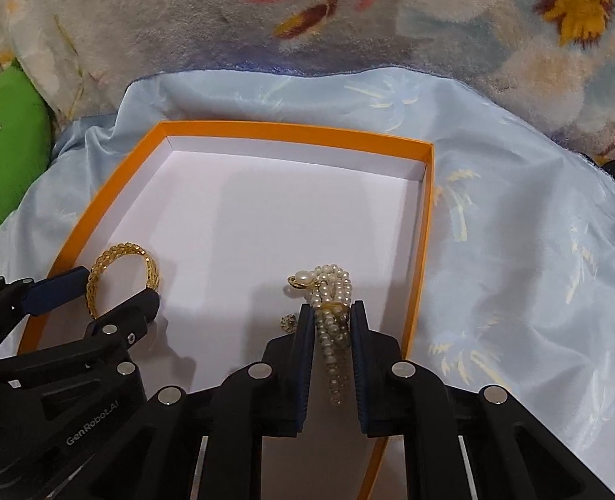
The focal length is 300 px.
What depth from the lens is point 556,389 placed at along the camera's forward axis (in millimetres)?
94

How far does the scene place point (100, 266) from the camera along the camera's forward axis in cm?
16.9

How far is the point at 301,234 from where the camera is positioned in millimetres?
164

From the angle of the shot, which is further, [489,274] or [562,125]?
[562,125]

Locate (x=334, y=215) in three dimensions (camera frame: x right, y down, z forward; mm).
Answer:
(15, -19, 166)

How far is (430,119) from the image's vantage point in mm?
163

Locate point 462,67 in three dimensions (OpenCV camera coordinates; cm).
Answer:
(11.0, -13.4, 16.6)

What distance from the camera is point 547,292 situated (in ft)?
0.38

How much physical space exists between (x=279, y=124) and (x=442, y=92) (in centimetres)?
10.7

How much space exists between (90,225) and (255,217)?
0.408 ft

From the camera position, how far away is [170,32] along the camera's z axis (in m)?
0.20

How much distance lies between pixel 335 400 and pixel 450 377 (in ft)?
0.18

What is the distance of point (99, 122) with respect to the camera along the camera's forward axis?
28.5 cm

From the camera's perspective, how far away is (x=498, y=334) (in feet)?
0.40

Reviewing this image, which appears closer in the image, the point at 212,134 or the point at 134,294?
the point at 134,294

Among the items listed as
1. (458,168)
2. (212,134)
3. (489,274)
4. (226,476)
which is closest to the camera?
(226,476)

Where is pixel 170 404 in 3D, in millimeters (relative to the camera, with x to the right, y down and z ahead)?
(-35, 39, 62)

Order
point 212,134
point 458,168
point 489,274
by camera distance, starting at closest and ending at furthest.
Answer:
point 489,274
point 458,168
point 212,134

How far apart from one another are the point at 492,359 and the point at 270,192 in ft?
0.52

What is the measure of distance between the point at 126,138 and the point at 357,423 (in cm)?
28.8

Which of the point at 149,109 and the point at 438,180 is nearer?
the point at 438,180

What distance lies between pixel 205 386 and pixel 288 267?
76 millimetres

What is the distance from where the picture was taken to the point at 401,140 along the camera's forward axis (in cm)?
14.6
